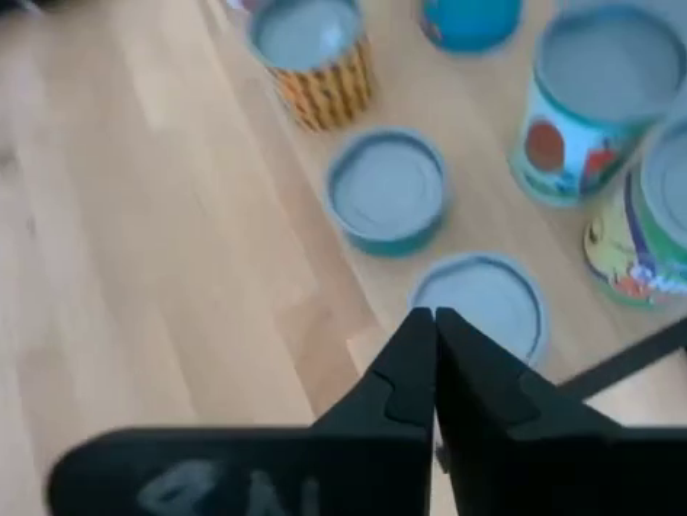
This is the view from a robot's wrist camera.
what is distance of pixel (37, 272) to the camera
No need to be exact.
49 cm.
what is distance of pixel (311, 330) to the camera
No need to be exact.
41 cm.
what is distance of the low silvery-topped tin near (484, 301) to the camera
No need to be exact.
22 cm.
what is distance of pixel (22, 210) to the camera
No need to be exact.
51 cm.
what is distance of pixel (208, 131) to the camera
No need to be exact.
50 cm.
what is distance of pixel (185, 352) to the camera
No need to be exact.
43 cm.
